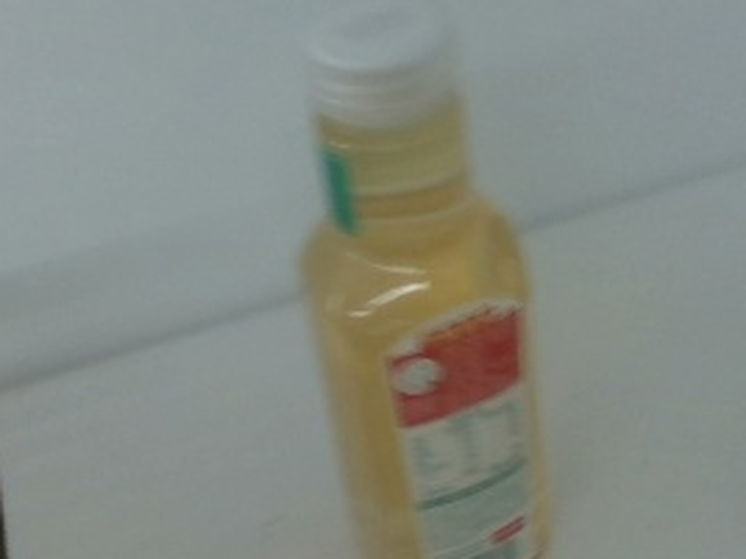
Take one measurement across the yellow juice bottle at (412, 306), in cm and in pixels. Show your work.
Physical size ≈ 6.1 cm
Opposite edges: (312, 328), (527, 282)
Apparent size = sqrt((527 - 312)^2 + (328 - 282)^2) = 220 px
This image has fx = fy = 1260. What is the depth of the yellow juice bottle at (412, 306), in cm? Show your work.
Depth = focal length * physical size / apparent size = 1260 * 6.1 / 220 = 34.9 cm
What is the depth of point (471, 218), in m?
0.337
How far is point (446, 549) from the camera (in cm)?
39.0
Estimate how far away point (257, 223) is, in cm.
56.1
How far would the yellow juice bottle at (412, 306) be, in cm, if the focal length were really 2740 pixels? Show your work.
Depth = focal length * physical size / apparent size = 2740 * 6.1 / 220 = 76.0 cm
